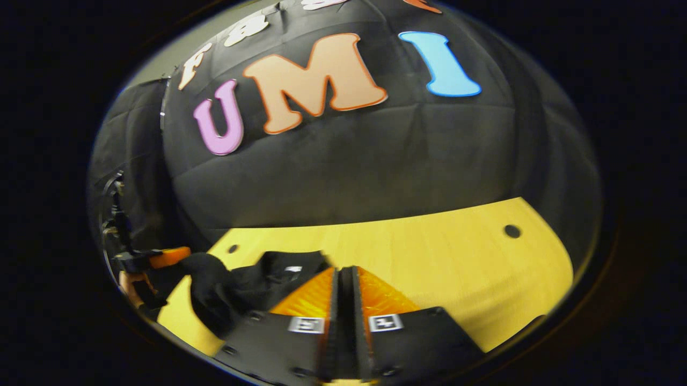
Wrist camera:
depth at the spot at pixel x=218, y=219:
70.5 centimeters
viewer distance to the spot at pixel x=238, y=119:
44.2 centimeters
camera range to the spot at pixel x=443, y=223:
42.3 centimeters
dist the spot at pixel x=443, y=223 to the spot at pixel x=238, y=119:
72.2 centimeters
shallower of the spot at pixel x=344, y=184 and the spot at pixel x=402, y=136:
the spot at pixel x=402, y=136
the spot at pixel x=295, y=93 depth estimate:
38.1 centimeters
the spot at pixel x=324, y=103 distance from viewpoint:
39.0 centimeters
